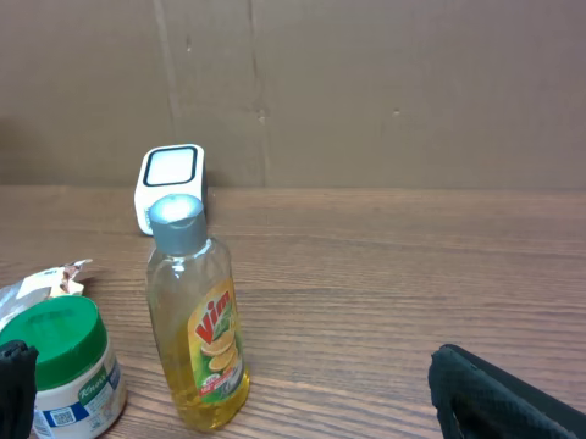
In the picture, is moving to the jar from the centre a move towards or away from the right edge?
away from
In the image, which direction should the bottle near (192, 305) be nudged to increase its distance from the jar, left or right?
right
